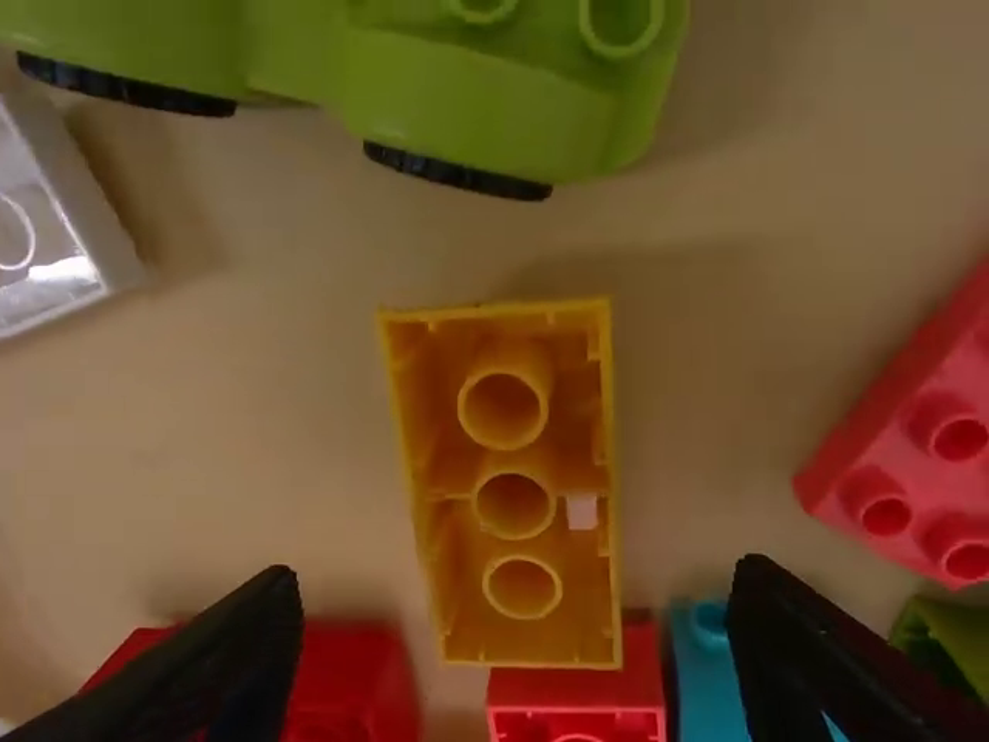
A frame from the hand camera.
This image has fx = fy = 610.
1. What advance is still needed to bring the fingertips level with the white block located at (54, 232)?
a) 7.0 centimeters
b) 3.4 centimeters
b
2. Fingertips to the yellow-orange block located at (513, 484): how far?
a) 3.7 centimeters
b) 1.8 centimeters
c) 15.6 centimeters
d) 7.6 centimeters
b
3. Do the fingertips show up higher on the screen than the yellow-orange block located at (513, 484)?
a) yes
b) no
b
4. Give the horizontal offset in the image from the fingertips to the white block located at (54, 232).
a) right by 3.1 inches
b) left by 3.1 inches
b
